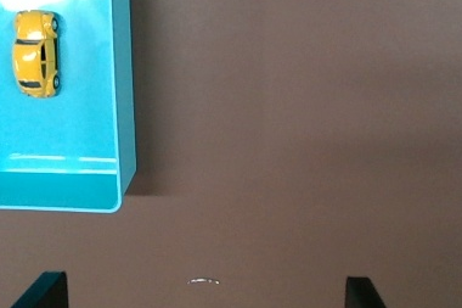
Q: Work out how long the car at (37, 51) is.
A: about 4.0 inches
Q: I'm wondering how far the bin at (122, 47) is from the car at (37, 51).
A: about 4.3 inches
